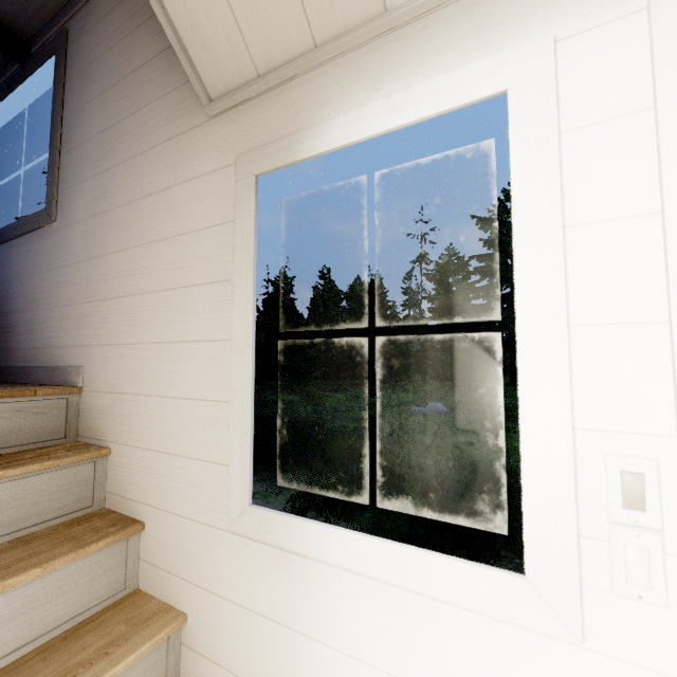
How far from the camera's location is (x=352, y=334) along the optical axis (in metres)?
59.8

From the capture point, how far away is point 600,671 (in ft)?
2.21

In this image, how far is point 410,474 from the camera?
7.51m

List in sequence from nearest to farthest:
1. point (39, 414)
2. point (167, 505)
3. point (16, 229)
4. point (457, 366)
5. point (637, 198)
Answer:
point (637, 198) → point (167, 505) → point (39, 414) → point (16, 229) → point (457, 366)

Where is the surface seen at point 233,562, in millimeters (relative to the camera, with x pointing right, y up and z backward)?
(-355, -755, -1142)

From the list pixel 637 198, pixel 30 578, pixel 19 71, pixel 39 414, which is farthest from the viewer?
pixel 19 71

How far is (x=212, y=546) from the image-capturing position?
1.19m

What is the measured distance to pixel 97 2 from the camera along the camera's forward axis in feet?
6.06

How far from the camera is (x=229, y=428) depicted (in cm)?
116

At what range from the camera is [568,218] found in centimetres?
75

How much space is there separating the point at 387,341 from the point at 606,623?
2199 inches

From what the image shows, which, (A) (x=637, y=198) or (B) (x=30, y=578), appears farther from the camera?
(B) (x=30, y=578)

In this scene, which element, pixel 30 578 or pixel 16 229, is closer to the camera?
pixel 30 578

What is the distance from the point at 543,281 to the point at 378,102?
2.25 ft

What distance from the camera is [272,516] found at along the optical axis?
1.05 meters

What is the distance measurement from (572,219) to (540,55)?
39 centimetres

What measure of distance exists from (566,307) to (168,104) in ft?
5.68

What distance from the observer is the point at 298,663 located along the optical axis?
999 millimetres

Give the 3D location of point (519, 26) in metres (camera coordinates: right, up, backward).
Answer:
(0.44, 0.76, -0.82)

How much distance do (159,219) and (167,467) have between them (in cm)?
103

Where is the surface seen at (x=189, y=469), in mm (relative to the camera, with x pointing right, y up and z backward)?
(-558, -490, -1271)

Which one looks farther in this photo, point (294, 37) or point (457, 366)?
point (457, 366)

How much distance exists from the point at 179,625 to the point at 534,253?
64.1 inches
